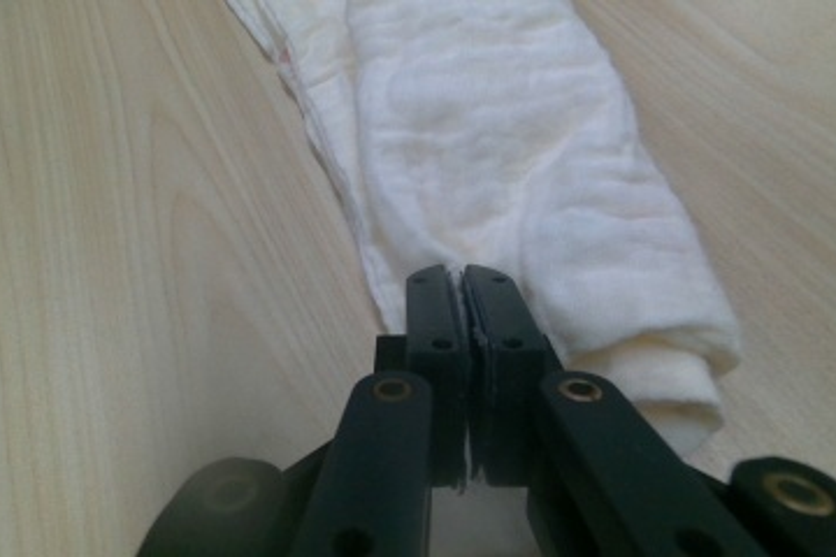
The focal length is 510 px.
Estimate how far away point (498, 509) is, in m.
0.100
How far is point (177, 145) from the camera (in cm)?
16.4
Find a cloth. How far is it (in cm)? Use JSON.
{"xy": [500, 149], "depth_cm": 11.0}
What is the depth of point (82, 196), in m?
0.162
